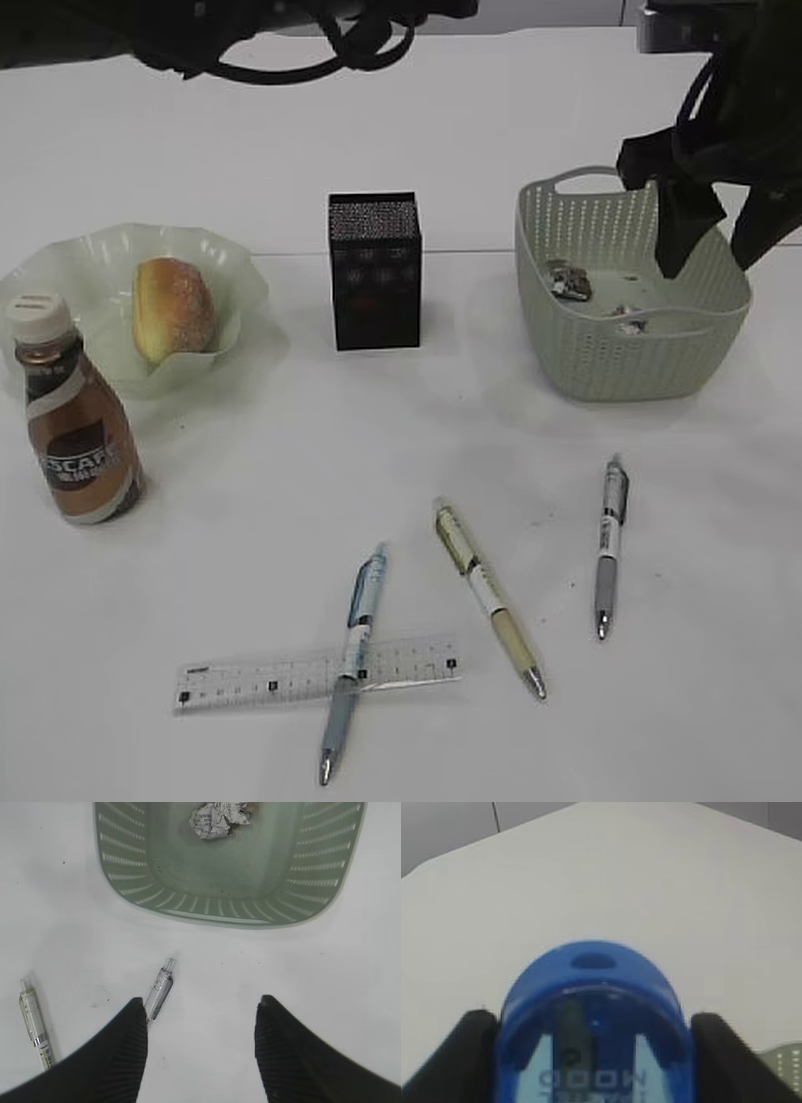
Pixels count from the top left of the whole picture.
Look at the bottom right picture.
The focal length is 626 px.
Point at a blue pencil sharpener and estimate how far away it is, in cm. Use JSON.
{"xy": [593, 1088], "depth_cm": 10.8}
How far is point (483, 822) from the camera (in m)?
0.919
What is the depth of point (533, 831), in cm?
95.6
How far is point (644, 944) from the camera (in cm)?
67.4
